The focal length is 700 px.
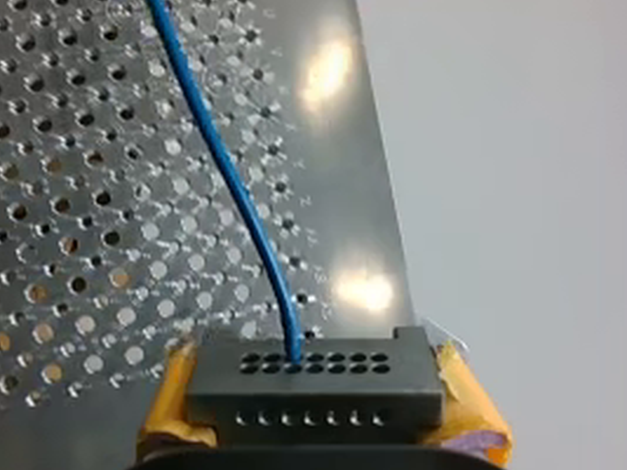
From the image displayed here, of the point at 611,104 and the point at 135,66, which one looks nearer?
the point at 135,66

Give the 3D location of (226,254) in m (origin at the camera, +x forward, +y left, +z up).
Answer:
(0.366, 0.045, -0.010)

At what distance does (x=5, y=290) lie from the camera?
34.0cm

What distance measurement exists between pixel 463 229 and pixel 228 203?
14.3cm

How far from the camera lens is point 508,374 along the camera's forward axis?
42.6 cm

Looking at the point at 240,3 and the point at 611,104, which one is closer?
the point at 240,3

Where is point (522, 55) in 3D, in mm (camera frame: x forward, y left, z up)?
(434, -125, 107)

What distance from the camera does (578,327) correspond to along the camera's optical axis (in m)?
0.439

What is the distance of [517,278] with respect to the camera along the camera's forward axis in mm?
429

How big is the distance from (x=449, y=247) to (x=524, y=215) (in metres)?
0.054

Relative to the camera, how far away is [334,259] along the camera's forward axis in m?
0.379

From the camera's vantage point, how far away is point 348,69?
388 millimetres

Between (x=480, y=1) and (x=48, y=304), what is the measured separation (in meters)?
0.297

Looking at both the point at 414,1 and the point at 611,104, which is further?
the point at 611,104

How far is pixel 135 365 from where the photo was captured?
1.153ft

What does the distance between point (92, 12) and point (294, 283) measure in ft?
0.556

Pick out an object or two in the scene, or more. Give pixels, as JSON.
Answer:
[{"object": "blue cable", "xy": [231, 186]}, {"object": "black connector", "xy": [315, 386]}]

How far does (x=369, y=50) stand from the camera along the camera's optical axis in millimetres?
405
